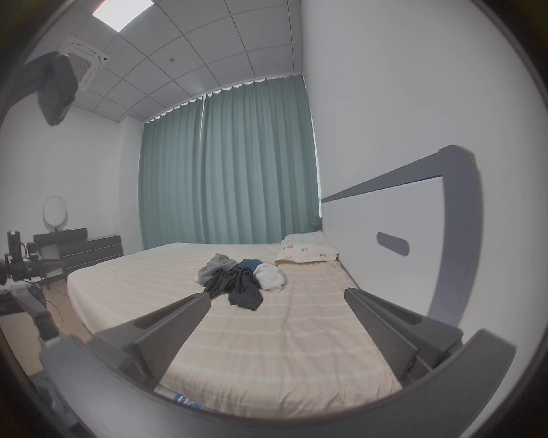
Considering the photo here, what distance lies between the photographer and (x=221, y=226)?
6.799 ft

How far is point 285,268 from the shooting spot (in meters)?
0.888

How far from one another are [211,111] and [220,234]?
2.029m

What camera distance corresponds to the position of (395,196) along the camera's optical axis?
1.002 ft

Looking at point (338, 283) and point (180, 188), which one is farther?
point (180, 188)

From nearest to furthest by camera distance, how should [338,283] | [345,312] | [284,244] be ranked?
1. [345,312]
2. [338,283]
3. [284,244]

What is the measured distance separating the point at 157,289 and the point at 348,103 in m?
1.291

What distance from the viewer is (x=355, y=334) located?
1.064 feet

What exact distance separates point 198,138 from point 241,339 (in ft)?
8.584

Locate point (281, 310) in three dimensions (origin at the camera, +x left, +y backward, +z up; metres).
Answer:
(-0.029, -0.495, -0.338)

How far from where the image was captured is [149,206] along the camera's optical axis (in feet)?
7.607

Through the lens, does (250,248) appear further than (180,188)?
No

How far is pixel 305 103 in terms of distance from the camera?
1.759 meters

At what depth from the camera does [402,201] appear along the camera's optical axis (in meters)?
0.276

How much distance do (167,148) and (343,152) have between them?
9.481 ft

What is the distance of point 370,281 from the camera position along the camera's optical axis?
43.9cm

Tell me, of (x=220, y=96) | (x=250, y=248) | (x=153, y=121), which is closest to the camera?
(x=250, y=248)

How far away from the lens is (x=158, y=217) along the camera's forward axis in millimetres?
2287

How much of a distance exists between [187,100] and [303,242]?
3137 mm

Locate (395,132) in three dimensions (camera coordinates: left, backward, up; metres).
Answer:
(-0.295, -0.261, 0.210)

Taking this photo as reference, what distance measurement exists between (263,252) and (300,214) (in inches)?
33.62

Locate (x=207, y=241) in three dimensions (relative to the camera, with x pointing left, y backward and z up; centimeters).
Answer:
(99.9, -212.0, -34.5)

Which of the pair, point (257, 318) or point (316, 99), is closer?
point (257, 318)
